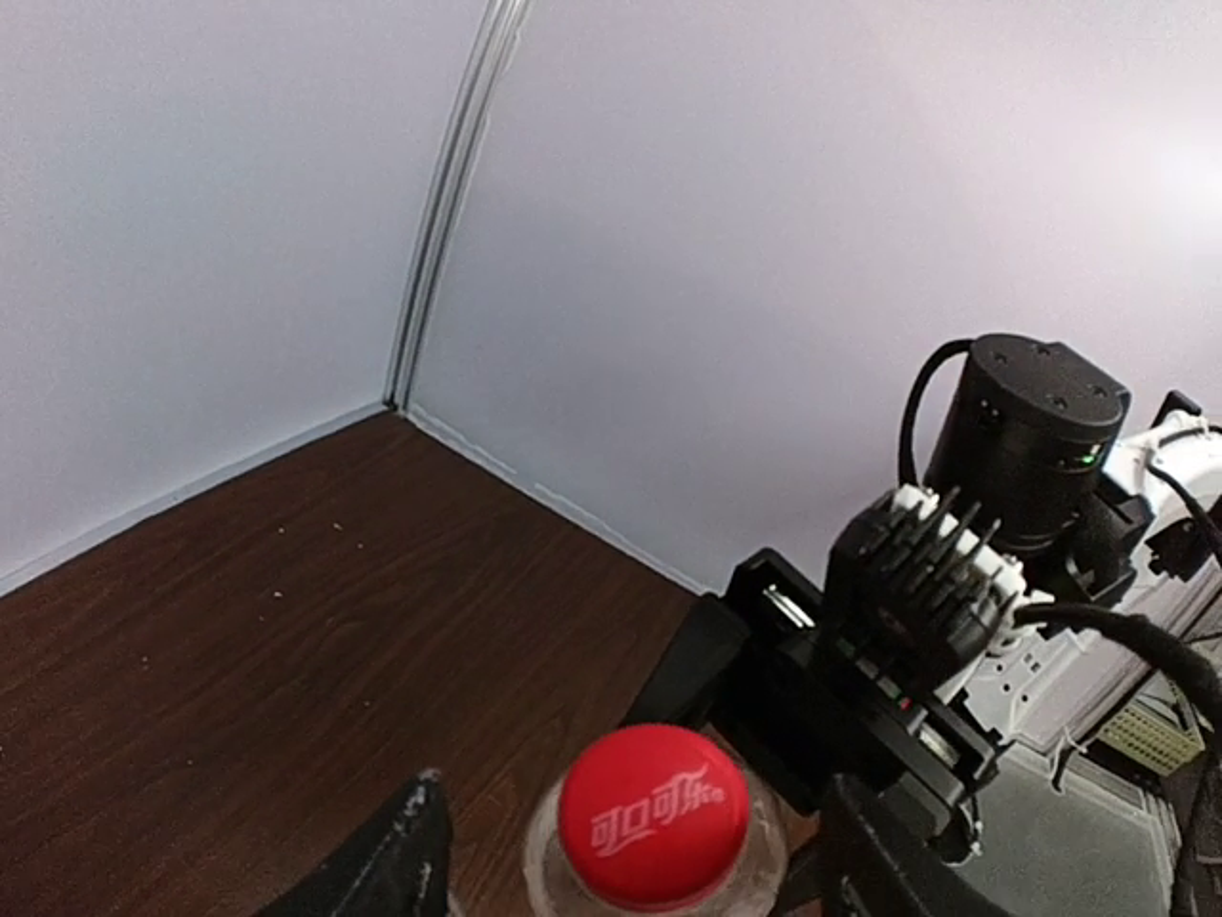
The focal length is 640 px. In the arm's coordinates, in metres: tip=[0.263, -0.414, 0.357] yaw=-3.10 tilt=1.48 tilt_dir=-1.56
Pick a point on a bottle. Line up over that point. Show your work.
Bottle: at (655, 826)
Where the gripper would land: (634, 812)
Error right in the picture ≈ 0.001 m
Error up in the picture ≈ -0.006 m
Picture right, in the arm's axes = (cos(yaw), sin(yaw)) = (cos(-3.10), sin(-3.10)) = (-0.999, -0.042)
Picture up, in the arm's axes = (-sin(yaw), cos(yaw)) = (0.042, -0.999)
Move = error right × picture right + error up × picture up = 0.001 × (-0.999, -0.042) + (-0.006) × (0.042, -0.999) = (-0.001, 0.006) m
Goal = tip + move = (0.263, -0.414) + (-0.001, 0.006) = (0.262, -0.408) m
Length of the move = √((-0.001)² + 0.006²) = 0.006 m
Lined up to begin with (within 0.02 m)? 0.006 < 0.02, so yes
